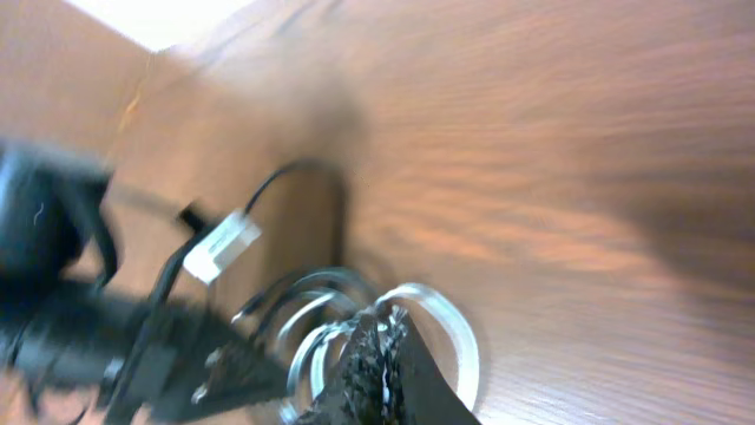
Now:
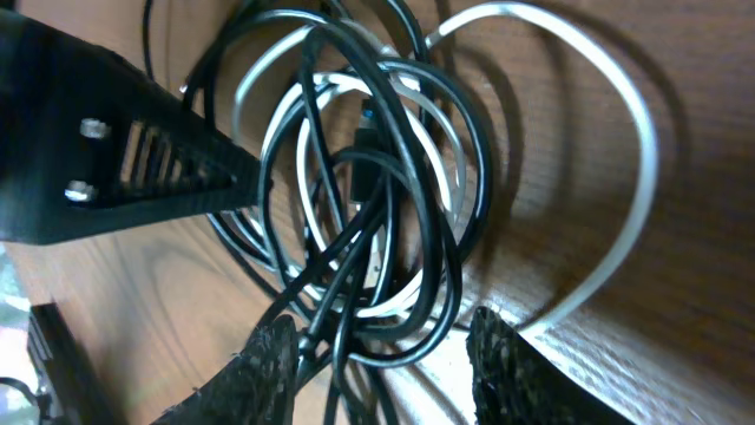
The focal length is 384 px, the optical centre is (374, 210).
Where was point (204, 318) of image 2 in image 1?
out of view
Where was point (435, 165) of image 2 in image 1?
hidden
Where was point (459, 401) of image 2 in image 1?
out of view
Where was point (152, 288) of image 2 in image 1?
out of view
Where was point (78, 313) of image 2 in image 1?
out of view
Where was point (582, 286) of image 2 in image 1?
out of view
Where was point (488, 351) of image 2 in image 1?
on the gripper
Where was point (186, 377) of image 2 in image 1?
out of view
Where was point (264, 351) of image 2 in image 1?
on the gripper
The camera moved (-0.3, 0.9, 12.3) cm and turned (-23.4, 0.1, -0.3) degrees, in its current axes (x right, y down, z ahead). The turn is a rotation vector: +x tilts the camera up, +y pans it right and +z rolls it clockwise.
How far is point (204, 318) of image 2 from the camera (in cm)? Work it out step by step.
In image 1: out of view, so can't triangulate
Depth: about 23.4 cm
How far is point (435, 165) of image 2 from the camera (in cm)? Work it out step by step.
In image 1: hidden, so can't triangulate
Depth: about 11.9 cm
